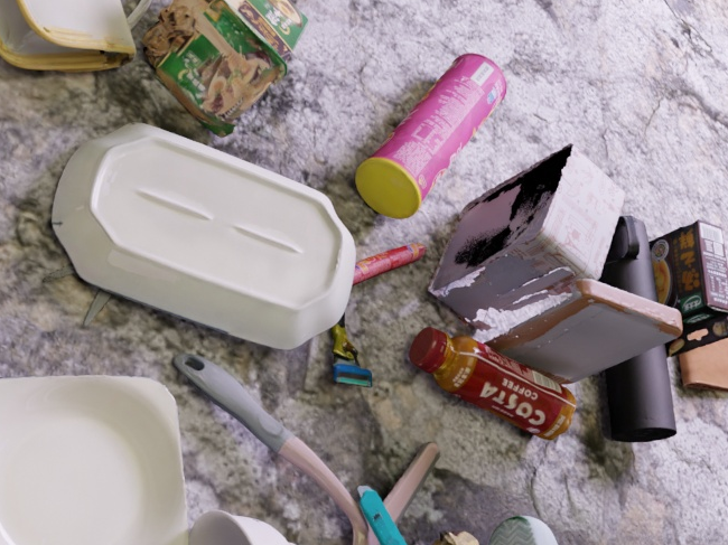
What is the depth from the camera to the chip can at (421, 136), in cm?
105.8
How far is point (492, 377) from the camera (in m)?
0.970
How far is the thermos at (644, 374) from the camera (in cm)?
111.9
